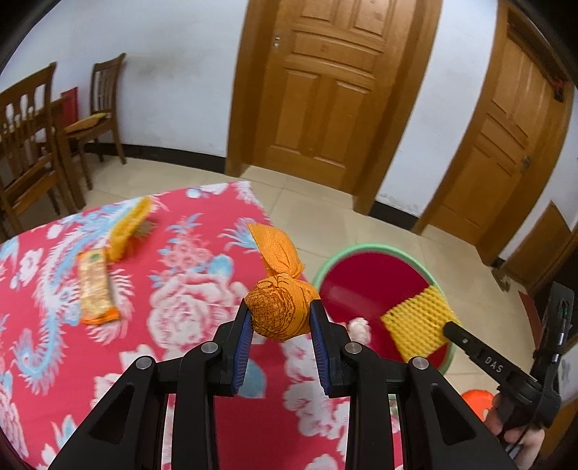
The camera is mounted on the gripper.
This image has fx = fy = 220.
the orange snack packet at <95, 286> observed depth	170 millimeters
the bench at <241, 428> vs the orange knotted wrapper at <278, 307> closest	The orange knotted wrapper
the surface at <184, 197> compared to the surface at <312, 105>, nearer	The surface at <184, 197>
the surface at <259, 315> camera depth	107 millimeters
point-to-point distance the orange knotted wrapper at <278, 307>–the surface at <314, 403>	128 millimeters
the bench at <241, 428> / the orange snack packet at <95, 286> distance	198 millimeters
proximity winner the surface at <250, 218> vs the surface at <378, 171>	The surface at <250, 218>
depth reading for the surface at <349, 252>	346 millimeters
